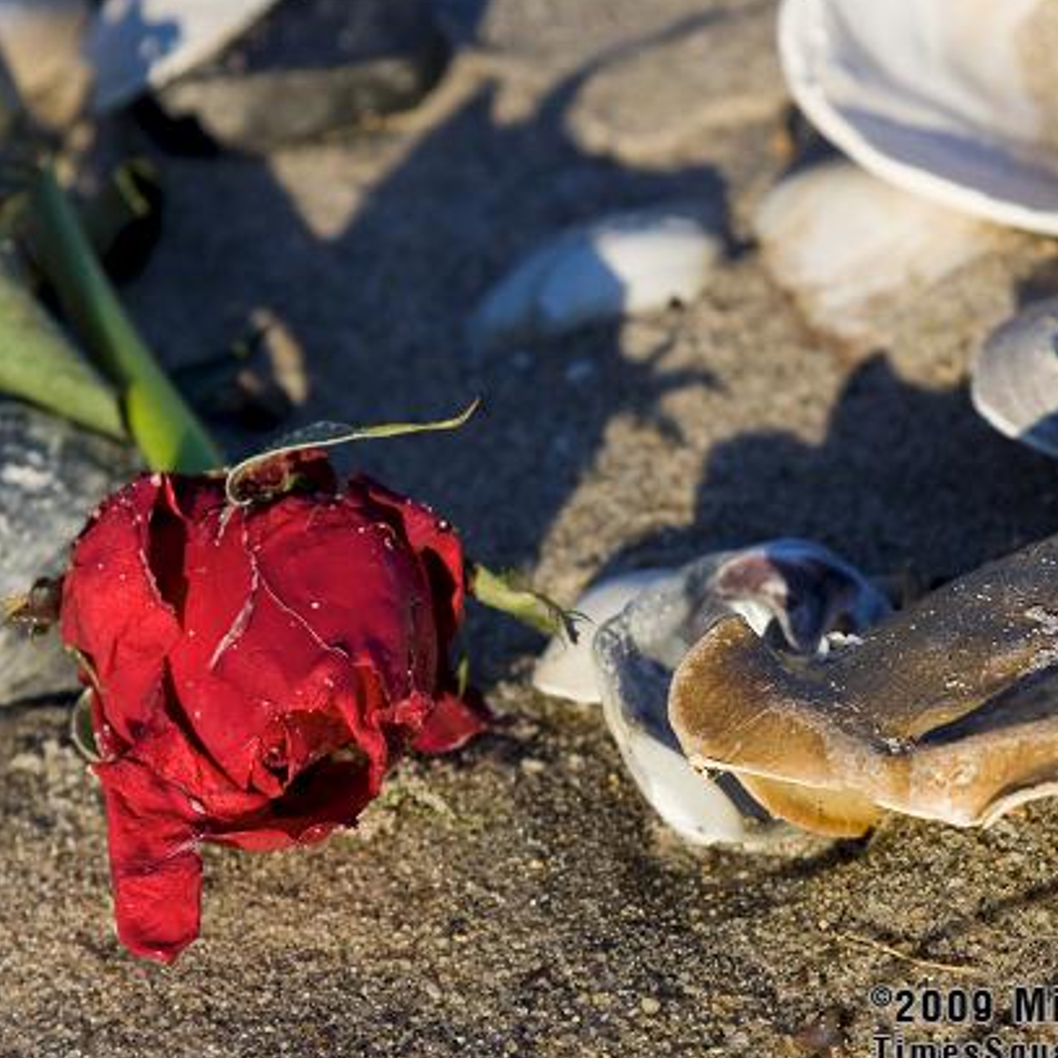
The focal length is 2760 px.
true width of the red rose near (256, 669) = 5.2cm
